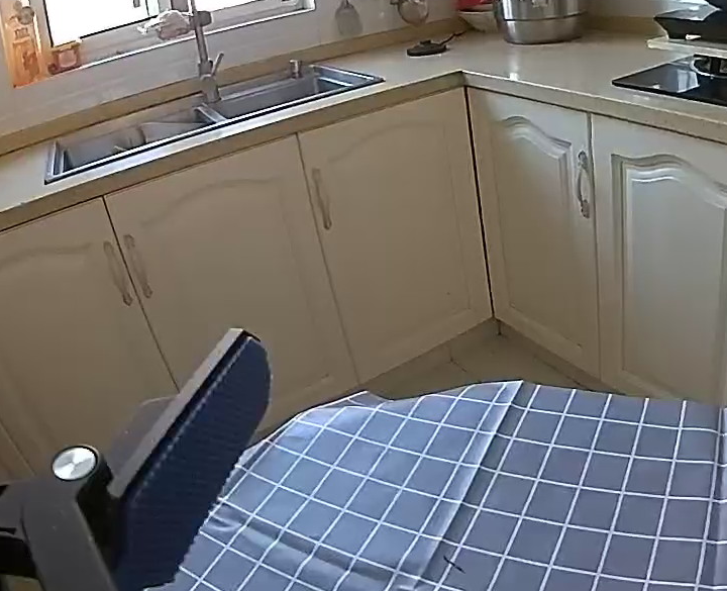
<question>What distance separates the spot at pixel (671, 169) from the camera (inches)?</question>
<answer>37.5</answer>
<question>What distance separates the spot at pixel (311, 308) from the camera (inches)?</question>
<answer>56.9</answer>
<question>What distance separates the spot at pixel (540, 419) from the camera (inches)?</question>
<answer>20.5</answer>
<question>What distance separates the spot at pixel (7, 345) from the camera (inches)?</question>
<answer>45.7</answer>
